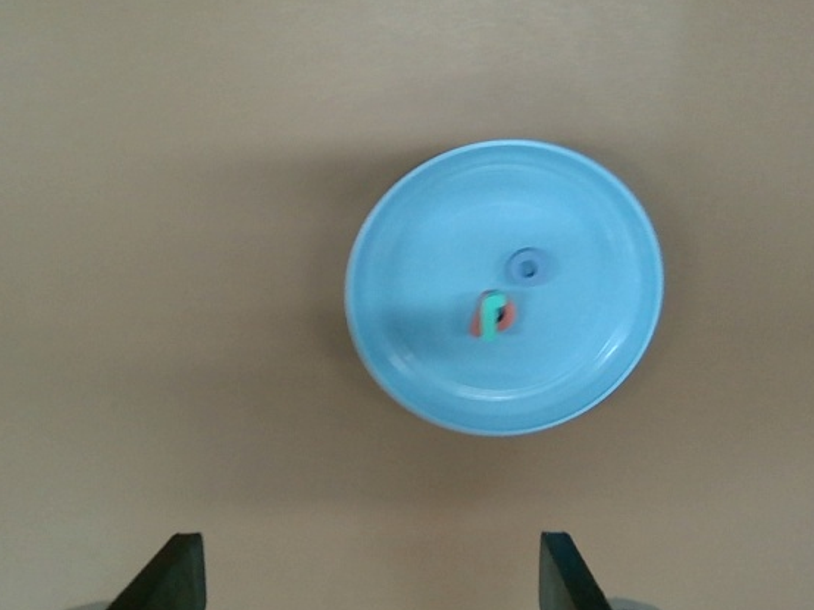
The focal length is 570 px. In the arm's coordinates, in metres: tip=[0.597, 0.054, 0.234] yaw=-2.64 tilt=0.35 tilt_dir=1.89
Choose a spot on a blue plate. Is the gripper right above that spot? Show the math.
Blue plate: pixel (504, 271)
Going straight down, the gripper lands at: (415, 277)
Gap right in the picture ≈ 0.057 m
Gap up in the picture ≈ 0.004 m
Picture right, in the arm's axes = (cos(yaw), sin(yaw)) = (cos(-2.64), sin(-2.64)) = (-0.877, -0.481)
Picture up, in the arm's axes = (-sin(yaw), cos(yaw)) = (0.481, -0.877)
Move = gap right × picture right + gap up × picture up = 0.057 × (-0.877, -0.481) + 0.004 × (0.481, -0.877) = (-0.048, -0.031) m
Target = tip + move = (0.597, 0.054) + (-0.048, -0.031) = (0.549, 0.023) m
Distance to move = √((-0.048)² + (-0.031)²) = 0.057 m
Lined up (within 0.02 m)? 0.057 ≥ 0.02, so no
